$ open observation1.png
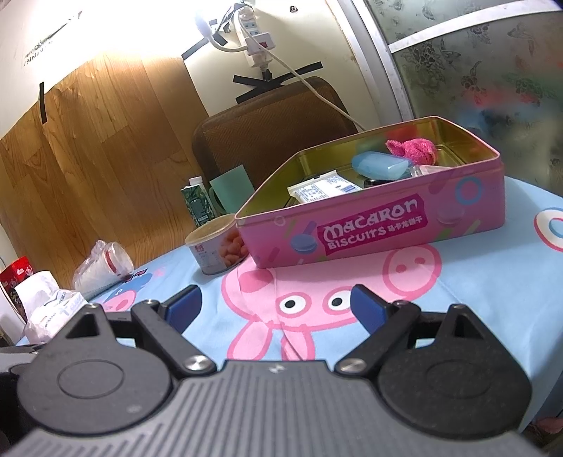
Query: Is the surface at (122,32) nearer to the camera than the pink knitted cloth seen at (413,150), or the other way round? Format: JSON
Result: {"answer": "pink knitted cloth seen at (413,150)"}
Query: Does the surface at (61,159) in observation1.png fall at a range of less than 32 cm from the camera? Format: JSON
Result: {"answer": false}
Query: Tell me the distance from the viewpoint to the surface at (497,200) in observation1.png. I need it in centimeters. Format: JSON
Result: {"answer_cm": 17.2}
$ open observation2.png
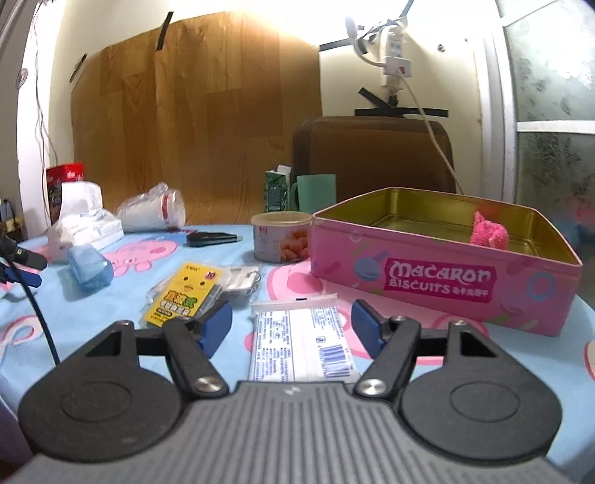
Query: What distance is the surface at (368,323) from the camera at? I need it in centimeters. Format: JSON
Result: {"answer_cm": 10.7}
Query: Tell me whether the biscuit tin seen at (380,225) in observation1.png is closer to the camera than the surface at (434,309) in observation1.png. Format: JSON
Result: {"answer": false}
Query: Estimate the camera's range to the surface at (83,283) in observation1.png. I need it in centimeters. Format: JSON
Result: {"answer_cm": 46.8}
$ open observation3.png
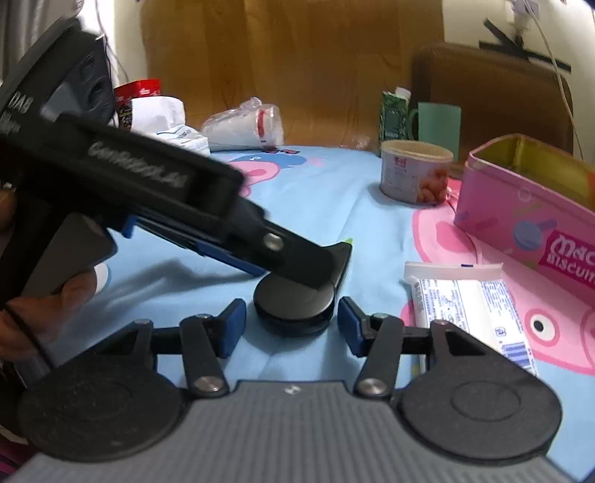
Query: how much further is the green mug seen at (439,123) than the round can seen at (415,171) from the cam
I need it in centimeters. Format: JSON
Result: {"answer_cm": 12.5}
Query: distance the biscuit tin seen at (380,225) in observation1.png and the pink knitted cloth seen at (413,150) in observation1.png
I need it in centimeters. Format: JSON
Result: {"answer_cm": 18.8}
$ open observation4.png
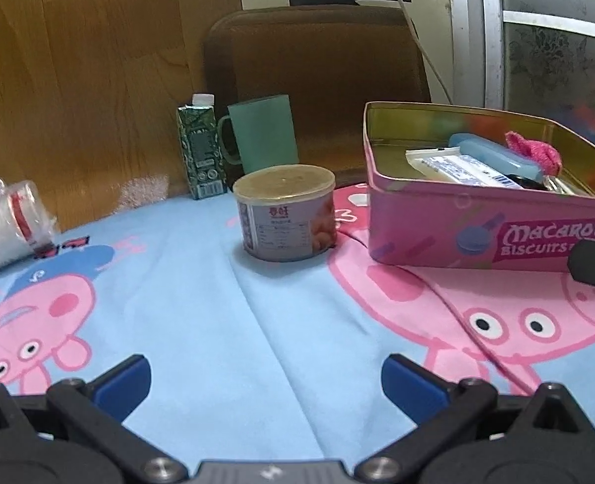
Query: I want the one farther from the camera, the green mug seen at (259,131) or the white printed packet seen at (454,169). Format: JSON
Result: {"answer": "green mug"}
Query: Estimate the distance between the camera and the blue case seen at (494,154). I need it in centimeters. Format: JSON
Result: {"answer_cm": 38.2}
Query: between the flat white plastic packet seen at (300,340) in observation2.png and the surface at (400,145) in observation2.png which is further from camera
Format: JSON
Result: {"answer": "surface at (400,145) in observation2.png"}
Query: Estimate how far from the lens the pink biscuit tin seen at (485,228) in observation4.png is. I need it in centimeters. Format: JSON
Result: {"answer_cm": 24.2}
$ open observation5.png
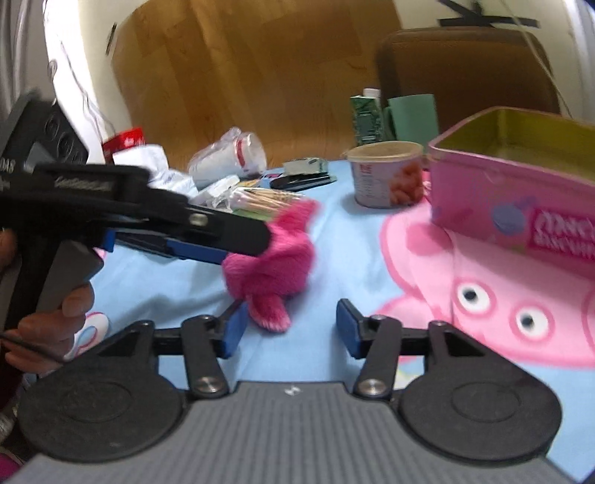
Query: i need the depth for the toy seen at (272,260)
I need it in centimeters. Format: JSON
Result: {"answer_cm": 16.8}
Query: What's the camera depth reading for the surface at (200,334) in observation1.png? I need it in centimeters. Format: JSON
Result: {"answer_cm": 23.2}
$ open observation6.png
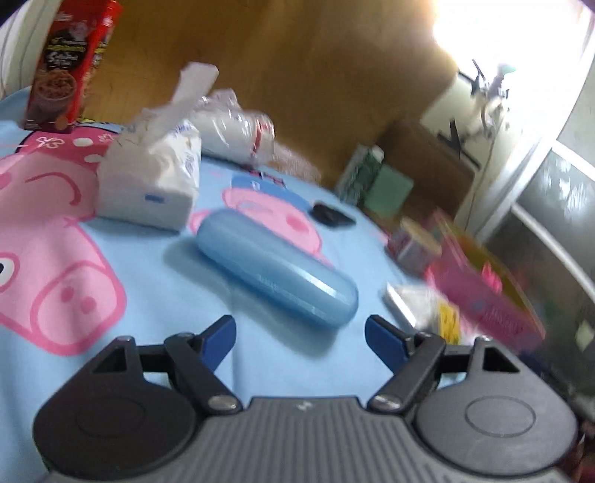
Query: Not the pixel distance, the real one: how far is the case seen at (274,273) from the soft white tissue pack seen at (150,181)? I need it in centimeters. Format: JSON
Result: {"answer_cm": 11.6}
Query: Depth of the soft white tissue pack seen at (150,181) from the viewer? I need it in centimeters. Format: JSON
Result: {"answer_cm": 17.6}
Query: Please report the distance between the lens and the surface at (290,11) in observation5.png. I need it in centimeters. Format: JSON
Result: {"answer_cm": 40.9}
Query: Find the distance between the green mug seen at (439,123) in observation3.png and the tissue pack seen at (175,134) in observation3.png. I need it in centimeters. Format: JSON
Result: {"answer_cm": 44.7}
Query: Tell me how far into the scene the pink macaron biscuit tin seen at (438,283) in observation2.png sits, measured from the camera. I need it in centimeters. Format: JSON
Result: {"answer_cm": 22.1}
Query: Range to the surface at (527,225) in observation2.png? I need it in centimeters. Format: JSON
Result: {"answer_cm": 35.4}
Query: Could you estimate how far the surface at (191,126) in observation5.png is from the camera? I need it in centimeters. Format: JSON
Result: {"answer_cm": 64.2}
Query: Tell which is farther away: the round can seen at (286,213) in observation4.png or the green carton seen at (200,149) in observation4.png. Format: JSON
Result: {"answer": "green carton"}
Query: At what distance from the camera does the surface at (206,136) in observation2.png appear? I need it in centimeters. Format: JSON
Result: {"answer_cm": 59.3}
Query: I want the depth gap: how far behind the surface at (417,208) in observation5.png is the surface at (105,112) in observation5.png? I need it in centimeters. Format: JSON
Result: {"answer_cm": 44.1}
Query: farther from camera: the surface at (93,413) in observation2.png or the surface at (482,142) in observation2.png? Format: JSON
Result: {"answer": "surface at (482,142) in observation2.png"}
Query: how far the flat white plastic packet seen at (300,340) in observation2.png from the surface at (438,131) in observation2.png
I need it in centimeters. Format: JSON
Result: {"answer_cm": 55.1}
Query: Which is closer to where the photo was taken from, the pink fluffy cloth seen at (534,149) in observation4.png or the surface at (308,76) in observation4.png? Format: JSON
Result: {"answer": "pink fluffy cloth seen at (534,149) in observation4.png"}
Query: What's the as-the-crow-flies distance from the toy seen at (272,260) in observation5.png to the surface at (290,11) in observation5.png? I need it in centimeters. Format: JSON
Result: {"answer_cm": 51.9}
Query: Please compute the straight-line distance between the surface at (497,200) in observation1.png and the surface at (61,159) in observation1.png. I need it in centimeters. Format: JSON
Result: {"answer_cm": 81.8}
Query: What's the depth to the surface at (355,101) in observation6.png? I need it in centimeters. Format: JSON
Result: {"answer_cm": 47.7}
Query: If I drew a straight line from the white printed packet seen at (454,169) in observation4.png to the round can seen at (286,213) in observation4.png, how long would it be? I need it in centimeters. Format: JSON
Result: {"answer_cm": 15.9}
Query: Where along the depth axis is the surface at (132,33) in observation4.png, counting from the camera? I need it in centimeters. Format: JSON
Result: {"answer_cm": 38.1}
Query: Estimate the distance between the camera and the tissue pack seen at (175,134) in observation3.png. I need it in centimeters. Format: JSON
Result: {"answer_cm": 43.1}
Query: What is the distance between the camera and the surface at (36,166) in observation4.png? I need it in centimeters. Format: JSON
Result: {"answer_cm": 40.2}
